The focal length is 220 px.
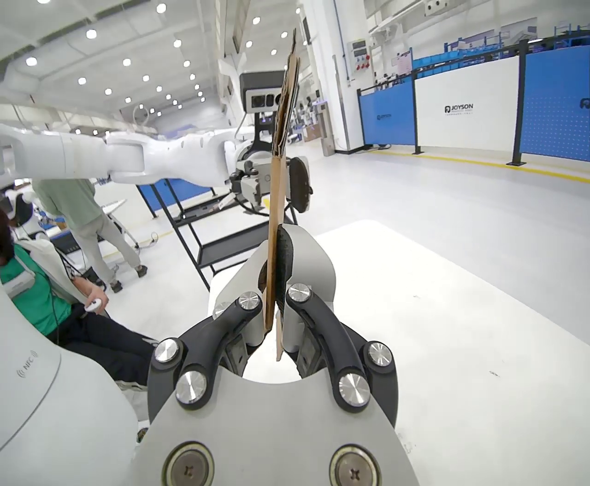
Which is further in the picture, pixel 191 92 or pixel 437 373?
pixel 191 92

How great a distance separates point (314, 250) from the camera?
0.105 metres

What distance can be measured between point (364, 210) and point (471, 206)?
0.917m

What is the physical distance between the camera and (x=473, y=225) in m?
1.533

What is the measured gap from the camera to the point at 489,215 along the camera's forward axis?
1545 mm

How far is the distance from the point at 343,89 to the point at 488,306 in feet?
14.300

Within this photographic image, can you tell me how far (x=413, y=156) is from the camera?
3.056 metres

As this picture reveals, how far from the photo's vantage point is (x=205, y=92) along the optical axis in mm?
5430

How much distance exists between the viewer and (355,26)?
10.348 ft

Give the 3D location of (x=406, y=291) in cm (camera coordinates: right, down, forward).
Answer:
(28.0, 10.7, 45.1)

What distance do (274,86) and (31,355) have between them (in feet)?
1.455

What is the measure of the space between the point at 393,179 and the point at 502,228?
1.440 m

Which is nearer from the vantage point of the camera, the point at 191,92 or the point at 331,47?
the point at 331,47

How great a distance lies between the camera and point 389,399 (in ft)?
0.202

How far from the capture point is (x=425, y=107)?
2.750 meters

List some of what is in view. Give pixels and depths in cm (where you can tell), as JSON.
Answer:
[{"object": "black rack", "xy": [226, 249], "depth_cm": 158.6}, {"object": "cardboard", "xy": [278, 193]}]

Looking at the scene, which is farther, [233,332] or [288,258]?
[288,258]

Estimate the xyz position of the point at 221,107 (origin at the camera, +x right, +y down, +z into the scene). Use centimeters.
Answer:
(-131.8, -333.4, 539.3)
